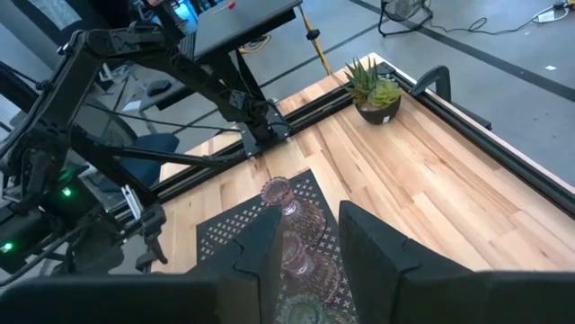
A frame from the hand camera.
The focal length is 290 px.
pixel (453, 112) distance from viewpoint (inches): 23.6
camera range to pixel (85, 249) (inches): 15.7
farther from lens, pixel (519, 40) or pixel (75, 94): pixel (519, 40)
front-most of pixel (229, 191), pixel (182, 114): pixel (229, 191)
